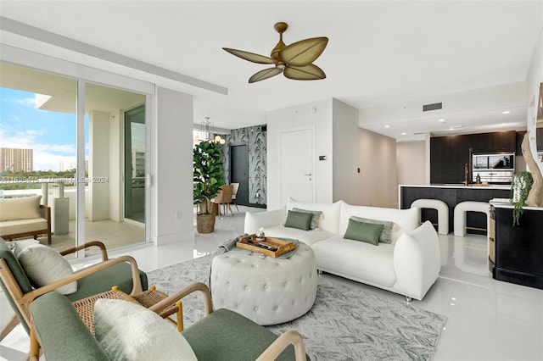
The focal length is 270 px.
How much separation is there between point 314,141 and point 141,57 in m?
3.69

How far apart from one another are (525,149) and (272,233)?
128 inches

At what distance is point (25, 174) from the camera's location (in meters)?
3.44

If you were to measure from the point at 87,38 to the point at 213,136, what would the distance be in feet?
22.0

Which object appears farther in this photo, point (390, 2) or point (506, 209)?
point (506, 209)

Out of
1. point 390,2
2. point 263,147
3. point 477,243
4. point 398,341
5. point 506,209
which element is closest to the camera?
point 398,341

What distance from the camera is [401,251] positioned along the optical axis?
257cm

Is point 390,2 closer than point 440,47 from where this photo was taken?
Yes

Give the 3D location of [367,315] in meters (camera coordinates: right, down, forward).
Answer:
(0.84, 1.18, 2.37)

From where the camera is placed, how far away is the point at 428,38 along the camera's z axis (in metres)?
3.27

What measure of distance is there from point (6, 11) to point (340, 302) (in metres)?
4.44

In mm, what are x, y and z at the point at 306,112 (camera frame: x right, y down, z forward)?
(807, -1565, 6191)

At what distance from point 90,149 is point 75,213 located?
0.96m

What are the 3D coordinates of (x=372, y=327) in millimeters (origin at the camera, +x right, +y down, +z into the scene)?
(816, 1194, 2191)

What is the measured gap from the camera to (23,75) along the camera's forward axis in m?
3.40

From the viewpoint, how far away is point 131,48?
11.7 feet

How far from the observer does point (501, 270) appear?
3139 mm

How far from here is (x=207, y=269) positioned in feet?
11.6

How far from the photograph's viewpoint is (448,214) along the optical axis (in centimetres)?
559

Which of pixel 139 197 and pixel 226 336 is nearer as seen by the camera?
pixel 226 336

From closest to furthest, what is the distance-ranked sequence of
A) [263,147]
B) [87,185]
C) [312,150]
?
[87,185]
[312,150]
[263,147]

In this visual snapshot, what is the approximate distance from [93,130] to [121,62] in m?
1.11

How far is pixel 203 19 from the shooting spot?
288cm
